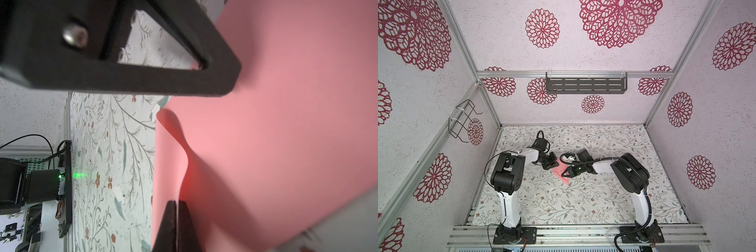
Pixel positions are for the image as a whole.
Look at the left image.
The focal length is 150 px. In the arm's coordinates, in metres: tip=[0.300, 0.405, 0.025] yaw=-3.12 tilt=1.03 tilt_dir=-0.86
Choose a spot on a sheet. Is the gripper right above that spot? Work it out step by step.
Sheet: pixel (279, 132)
Where the gripper would land: (182, 208)
Offset right in the image ~ 0.060 m
Offset up in the image ~ 0.038 m
Image right, in the arm's axes = (cos(yaw), sin(yaw)) = (cos(-3.12), sin(-3.12)) = (-1.000, -0.022)
Image up, in the arm's axes = (-sin(yaw), cos(yaw)) = (0.022, -1.000)
Move = offset right * image right + offset up * image up = 0.060 * (-1.000, -0.022) + 0.038 * (0.022, -1.000) = (-0.059, -0.039) m
New position = tip + move = (0.300, 0.405) + (-0.059, -0.039) = (0.241, 0.366) m
Distance to move = sqrt((-0.059)**2 + (-0.039)**2) = 0.071 m
Lined up (within 0.02 m)? 0.071 >= 0.02, so no
